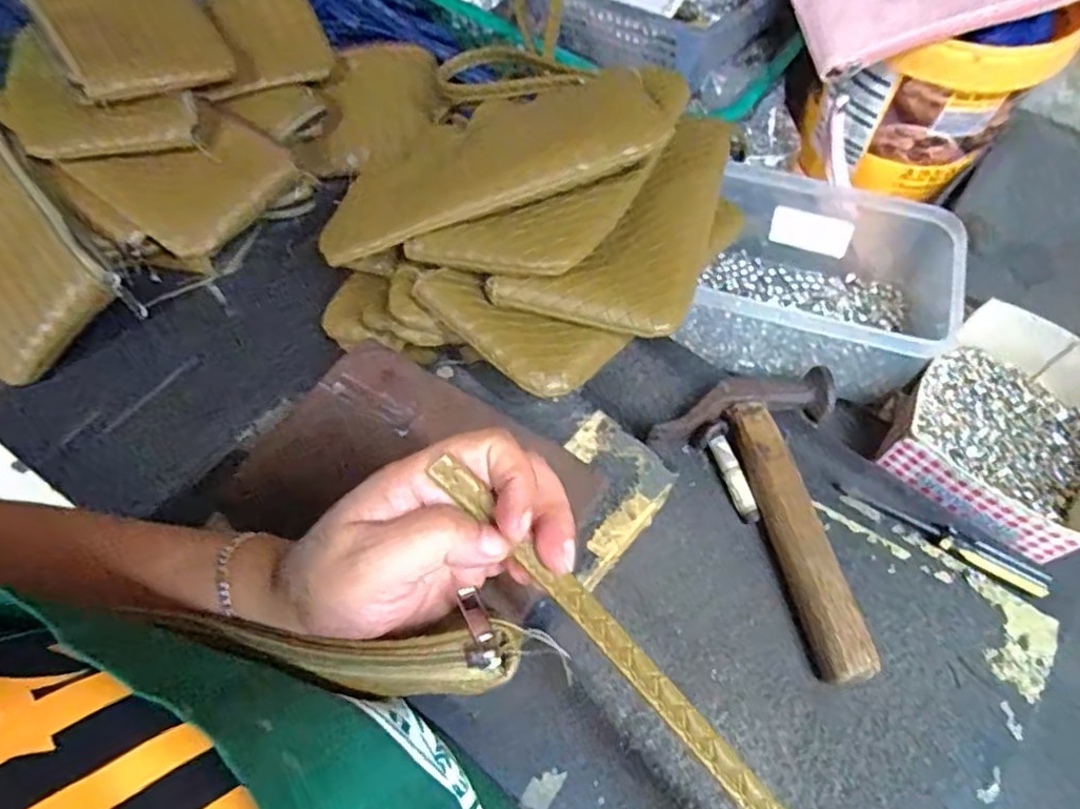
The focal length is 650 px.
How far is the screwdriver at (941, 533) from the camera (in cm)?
41.3
